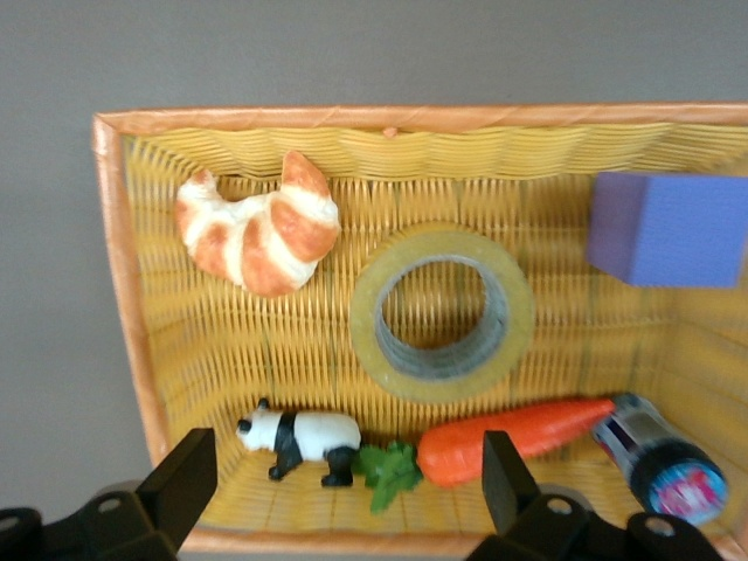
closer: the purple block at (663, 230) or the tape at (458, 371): The purple block.
